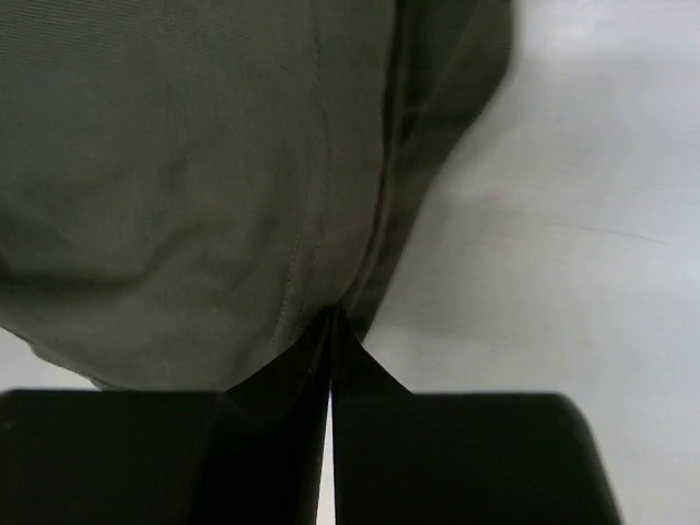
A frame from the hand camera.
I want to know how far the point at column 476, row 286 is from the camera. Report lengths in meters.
Approximately 0.172 m

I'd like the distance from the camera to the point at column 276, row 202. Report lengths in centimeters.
Approximately 15.9 cm

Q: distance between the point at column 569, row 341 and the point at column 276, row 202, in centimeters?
Approximately 13.0 cm

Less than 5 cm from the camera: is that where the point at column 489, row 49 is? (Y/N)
N

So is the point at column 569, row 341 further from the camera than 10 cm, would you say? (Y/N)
Y

